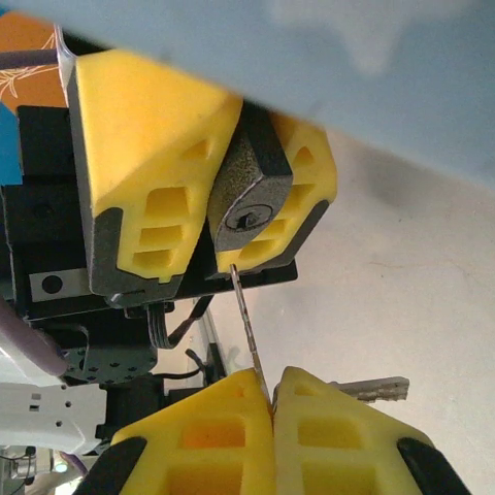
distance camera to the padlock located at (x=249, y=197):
82 millimeters.
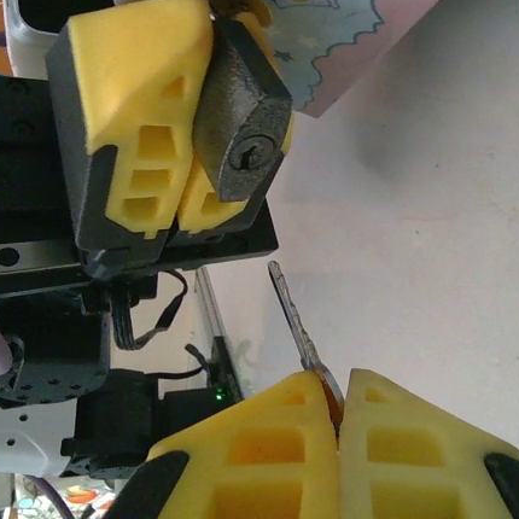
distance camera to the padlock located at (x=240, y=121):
101 millimeters.
